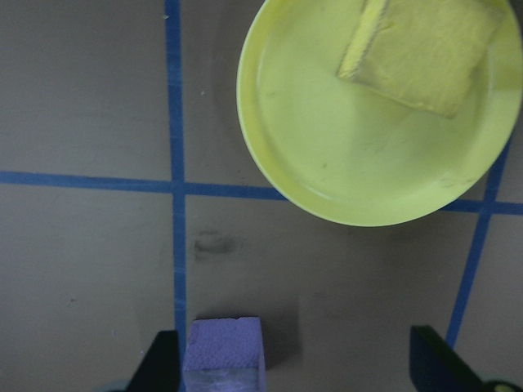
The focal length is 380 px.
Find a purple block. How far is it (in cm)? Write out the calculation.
Position in the image: (224, 359)
Edges: (185, 354), (263, 354)
Size in the image = 263 - 185 = 78 px
Actual size ≈ 5.9 cm
Distance = focal length × actual size / size in the image = 380 × 5.9 / 78 = 28.7 cm
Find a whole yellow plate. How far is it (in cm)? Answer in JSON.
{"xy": [362, 159], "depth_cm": 27.4}
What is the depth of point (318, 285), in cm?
31.3
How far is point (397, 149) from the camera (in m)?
0.27
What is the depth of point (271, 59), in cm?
25.0
